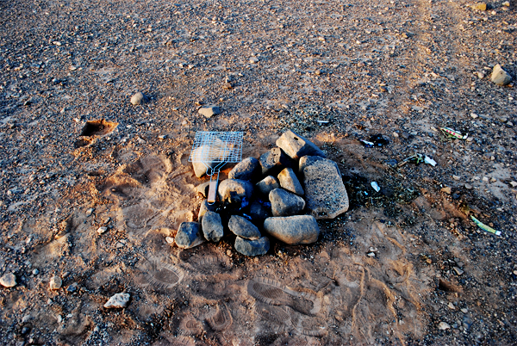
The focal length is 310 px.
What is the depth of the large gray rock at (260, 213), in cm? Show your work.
Opposite edges: (252, 202), (267, 217)
Physical span: about 23.7 cm
Apparent span = sqrt((267 - 252)^2 + (217 - 202)^2) = 21 px
Depth = focal length * physical span / apparent span = 310 * 23.7 / 21 = 349.9 cm
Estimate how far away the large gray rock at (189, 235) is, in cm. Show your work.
Opposite edges: (175, 239), (205, 239)
Physical span: about 31.7 cm
Apparent span = 205 - 175 = 30 px
Depth = focal length * physical span / apparent span = 310 * 31.7 / 30 = 327.6 cm
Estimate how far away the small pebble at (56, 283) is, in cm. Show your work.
Opposite edges: (55, 275), (55, 289)
Physical span: about 13.3 cm
Apparent span = 289 - 275 = 14 px
Depth = focal length * physical span / apparent span = 310 * 13.3 / 14 = 294.5 cm
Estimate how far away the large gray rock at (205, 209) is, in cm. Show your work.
Opposite edges: (212, 204), (200, 222)
Physical span: about 24.1 cm
Apparent span = sqrt((212 - 200)^2 + (222 - 204)^2) = 22 px
Depth = focal length * physical span / apparent span = 310 * 24.1 / 22 = 339.6 cm
